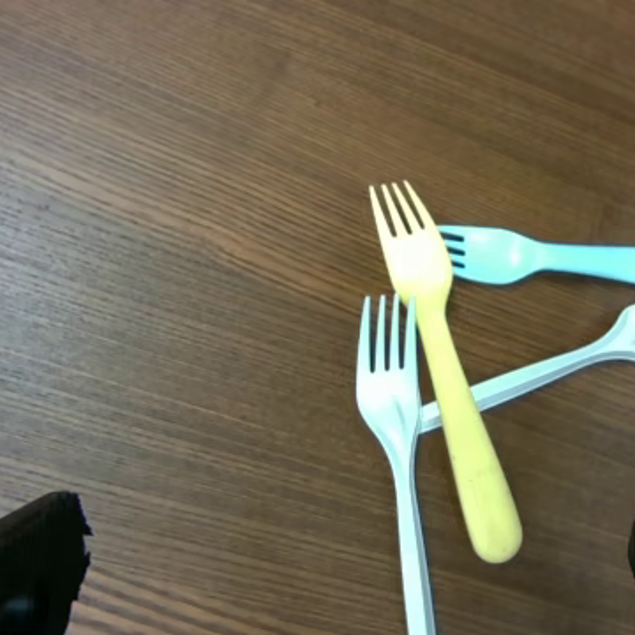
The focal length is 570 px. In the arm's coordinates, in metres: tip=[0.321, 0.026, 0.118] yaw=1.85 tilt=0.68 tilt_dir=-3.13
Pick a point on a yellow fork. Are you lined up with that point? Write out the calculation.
Yellow fork: at (448, 399)
Spot straight below the gripper: (284, 469)
Offset right in the picture ≈ 0.064 m
Offset up in the picture ≈ 0.028 m
Picture right, in the arm's axes = (cos(yaw), sin(yaw)) = (cos(1.85), sin(1.85)) = (-0.276, 0.961)
Picture up, in the arm's axes = (-sin(yaw), cos(yaw)) = (-0.961, -0.276)
Move = offset right × picture right + offset up × picture up = 0.064 × (-0.276, 0.961) + 0.028 × (-0.961, -0.276) = (-0.045, 0.054) m
Goal = tip + move = (0.321, 0.026) + (-0.045, 0.054) = (0.276, 0.080) m
Distance to move = √((-0.045)² + 0.054²) = 0.070 m
Lined up (within 0.02 m)? 0.070 ≥ 0.02, so no
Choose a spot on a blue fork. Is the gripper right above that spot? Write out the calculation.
Blue fork: at (572, 261)
Spot straight below the gripper: (284, 469)
Offset right in the picture ≈ 0.126 m
Offset up in the picture ≈ 0.092 m
Picture right, in the arm's axes = (cos(yaw), sin(yaw)) = (cos(1.85), sin(1.85)) = (-0.276, 0.961)
Picture up, in the arm's axes = (-sin(yaw), cos(yaw)) = (-0.961, -0.276)
Move = offset right × picture right + offset up × picture up = 0.126 × (-0.276, 0.961) + 0.092 × (-0.961, -0.276) = (-0.123, 0.096) m
Goal = tip + move = (0.321, 0.026) + (-0.123, 0.096) = (0.198, 0.122) m
Distance to move = √((-0.123)² + 0.096²) = 0.156 m
Lined up (within 0.02 m)? 0.156 ≥ 0.02, so no
